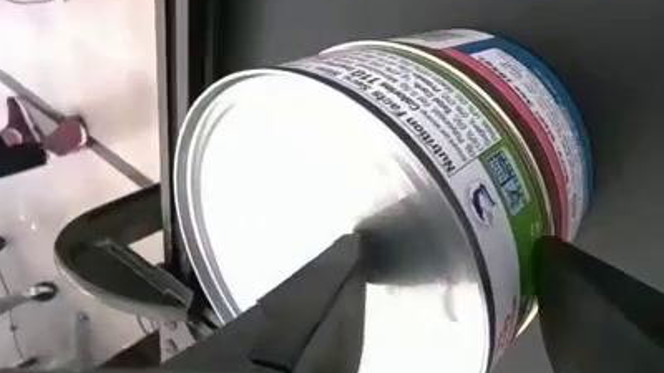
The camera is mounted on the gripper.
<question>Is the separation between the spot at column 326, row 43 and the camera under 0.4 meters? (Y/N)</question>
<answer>Y.</answer>
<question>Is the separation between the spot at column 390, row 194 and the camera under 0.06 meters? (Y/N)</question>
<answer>N.</answer>
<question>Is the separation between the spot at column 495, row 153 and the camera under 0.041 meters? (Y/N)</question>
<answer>N.</answer>
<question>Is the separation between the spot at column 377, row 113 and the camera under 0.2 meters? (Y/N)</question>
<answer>Y.</answer>
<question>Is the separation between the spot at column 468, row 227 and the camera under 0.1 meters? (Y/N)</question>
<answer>Y.</answer>
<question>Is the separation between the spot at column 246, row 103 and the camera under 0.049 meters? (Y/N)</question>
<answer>N.</answer>
